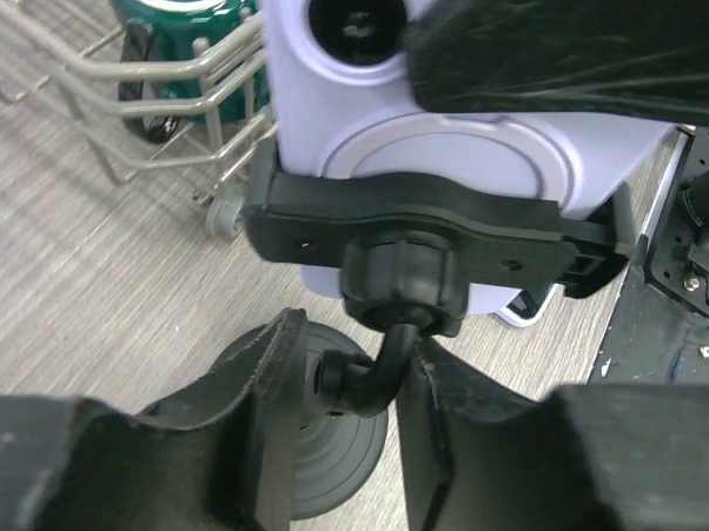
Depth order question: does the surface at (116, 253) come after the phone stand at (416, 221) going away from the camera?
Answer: yes
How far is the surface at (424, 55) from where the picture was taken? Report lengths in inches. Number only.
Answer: 3
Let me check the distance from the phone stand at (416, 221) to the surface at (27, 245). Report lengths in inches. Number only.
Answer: 11
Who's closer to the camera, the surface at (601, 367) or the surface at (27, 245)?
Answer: surface at (27, 245)
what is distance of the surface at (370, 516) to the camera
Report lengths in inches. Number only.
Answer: 10
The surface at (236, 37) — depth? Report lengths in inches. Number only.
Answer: 7
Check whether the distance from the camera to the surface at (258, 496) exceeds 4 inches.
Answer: no
